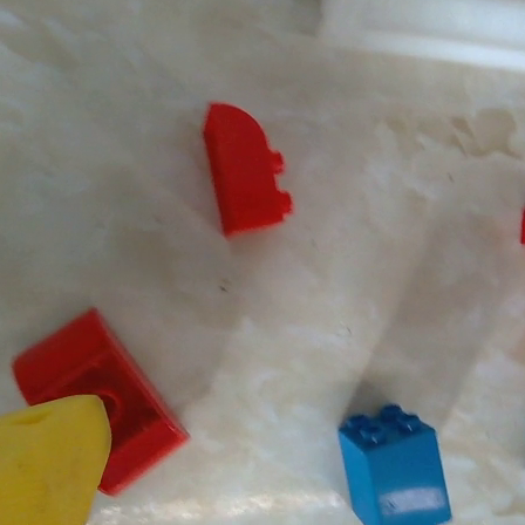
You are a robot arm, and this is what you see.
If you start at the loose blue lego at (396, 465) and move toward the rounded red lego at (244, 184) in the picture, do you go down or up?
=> up
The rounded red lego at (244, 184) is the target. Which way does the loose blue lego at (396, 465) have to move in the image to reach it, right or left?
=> left
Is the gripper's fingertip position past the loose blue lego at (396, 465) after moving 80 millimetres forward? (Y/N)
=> Y
